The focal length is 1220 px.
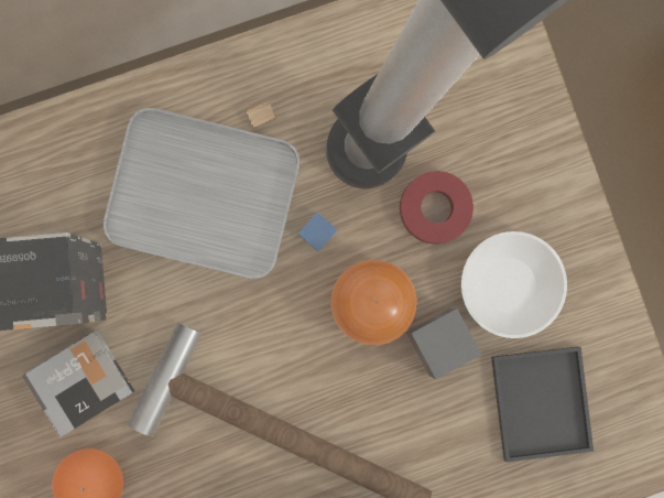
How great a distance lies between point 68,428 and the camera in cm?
116.6

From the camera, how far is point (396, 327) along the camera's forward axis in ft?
3.774

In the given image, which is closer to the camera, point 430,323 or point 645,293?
point 430,323

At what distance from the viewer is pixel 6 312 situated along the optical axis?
99.3cm

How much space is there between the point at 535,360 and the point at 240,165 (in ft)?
1.151

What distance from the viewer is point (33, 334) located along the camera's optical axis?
3.923 ft

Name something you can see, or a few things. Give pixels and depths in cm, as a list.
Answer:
- hammer [259,423]: 117.8 cm
- block [260,115]: 120.4 cm
- tray [542,403]: 121.6 cm
- box [36,281]: 99.5 cm

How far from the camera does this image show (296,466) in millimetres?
1204

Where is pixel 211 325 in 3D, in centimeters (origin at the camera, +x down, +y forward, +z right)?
(7.5, 120.5, -11.8)

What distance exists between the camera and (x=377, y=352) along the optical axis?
47.73 inches

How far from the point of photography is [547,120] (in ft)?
4.039

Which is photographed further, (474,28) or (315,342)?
(315,342)

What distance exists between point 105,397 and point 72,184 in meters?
0.212

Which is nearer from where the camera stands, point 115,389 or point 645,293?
point 115,389

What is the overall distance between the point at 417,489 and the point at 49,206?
454mm

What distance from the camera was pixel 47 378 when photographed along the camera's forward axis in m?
1.167

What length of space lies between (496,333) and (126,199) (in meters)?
0.385

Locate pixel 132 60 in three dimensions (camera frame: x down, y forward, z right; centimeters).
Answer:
(-32.2, 208.6, -34.0)
